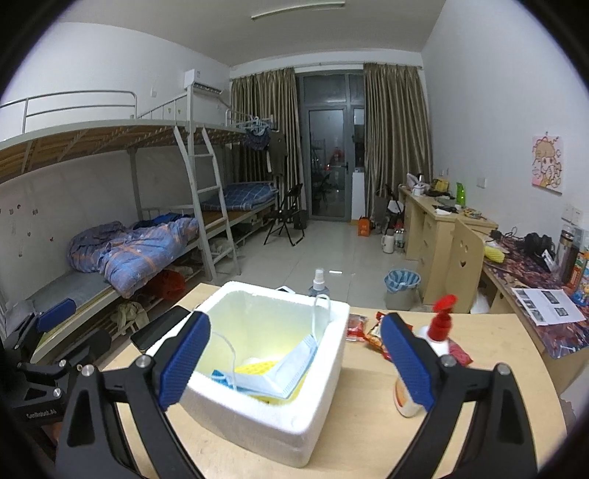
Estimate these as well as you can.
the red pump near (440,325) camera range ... 0.2 m
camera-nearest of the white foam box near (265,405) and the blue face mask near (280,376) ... the white foam box
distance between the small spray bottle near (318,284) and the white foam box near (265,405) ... 0.3 m
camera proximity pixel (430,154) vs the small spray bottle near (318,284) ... the small spray bottle near (318,284)
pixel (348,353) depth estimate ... 0.4 m
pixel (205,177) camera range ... 3.1 m
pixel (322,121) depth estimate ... 3.2 m
